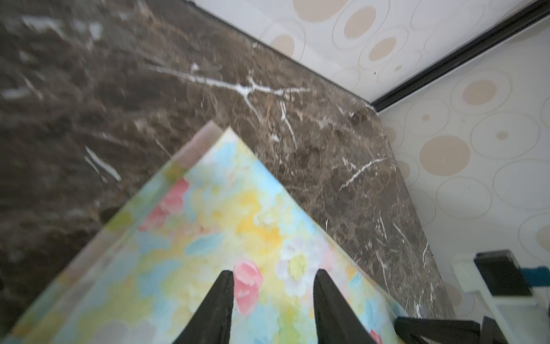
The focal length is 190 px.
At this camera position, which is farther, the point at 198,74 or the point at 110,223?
the point at 198,74

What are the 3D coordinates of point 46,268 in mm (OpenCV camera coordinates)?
(-117, 47, 100)

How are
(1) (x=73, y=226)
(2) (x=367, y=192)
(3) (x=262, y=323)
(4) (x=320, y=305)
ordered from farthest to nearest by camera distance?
1. (2) (x=367, y=192)
2. (3) (x=262, y=323)
3. (1) (x=73, y=226)
4. (4) (x=320, y=305)

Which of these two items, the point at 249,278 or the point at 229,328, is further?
the point at 249,278

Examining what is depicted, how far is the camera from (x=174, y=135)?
16.5 centimetres

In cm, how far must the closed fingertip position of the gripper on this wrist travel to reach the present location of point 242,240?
8.3

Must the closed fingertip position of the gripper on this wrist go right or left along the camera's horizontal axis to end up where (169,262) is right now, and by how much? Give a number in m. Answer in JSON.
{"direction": "left", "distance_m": 0.071}

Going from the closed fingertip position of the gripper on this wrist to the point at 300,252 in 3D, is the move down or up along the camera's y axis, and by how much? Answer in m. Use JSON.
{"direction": "down", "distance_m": 0.031}

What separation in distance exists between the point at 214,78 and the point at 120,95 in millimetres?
94

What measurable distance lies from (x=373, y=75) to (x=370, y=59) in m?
0.071

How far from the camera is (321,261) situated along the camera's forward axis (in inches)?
9.00

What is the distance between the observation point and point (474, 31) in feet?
1.459

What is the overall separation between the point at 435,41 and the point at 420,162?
28.9cm

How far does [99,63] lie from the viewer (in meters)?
0.146

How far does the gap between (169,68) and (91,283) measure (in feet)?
0.547

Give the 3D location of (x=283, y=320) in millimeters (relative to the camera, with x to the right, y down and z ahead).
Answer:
(9, 123, 171)

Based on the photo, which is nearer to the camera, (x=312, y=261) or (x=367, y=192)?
(x=312, y=261)

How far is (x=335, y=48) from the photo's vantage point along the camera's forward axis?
0.400 metres

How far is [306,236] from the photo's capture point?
0.743ft

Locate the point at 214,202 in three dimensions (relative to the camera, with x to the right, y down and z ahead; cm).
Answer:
(-5.1, 2.5, 16.9)

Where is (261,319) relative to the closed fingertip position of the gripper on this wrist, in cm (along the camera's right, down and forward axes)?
(-0.8, 6.3, 6.5)

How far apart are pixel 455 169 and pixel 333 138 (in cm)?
41.1

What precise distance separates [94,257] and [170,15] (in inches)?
8.64

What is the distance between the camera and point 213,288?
80 mm

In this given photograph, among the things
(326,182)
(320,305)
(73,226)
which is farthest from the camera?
(326,182)

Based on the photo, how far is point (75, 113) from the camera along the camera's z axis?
5.01 inches

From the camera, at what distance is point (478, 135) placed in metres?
0.479
